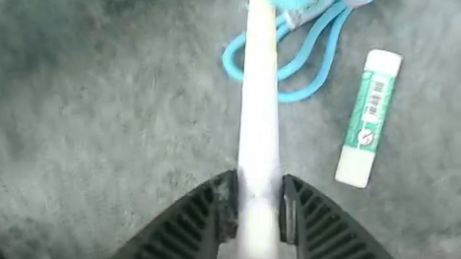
Query: how wide would u say the glue stick is
Report lengths in cm.
Result: 2.0
Query: What is the maximum extent of the glue stick (cm)?
Result: 8.3
Query: I'm trying to figure out if the glue stick or the white pen is closer to the camera. Which?
Result: white pen
Query: Compute the norm of the vector from the glue stick at (366, 118) to the white pen at (259, 118). Report lengths in cm.
Result: 12.5
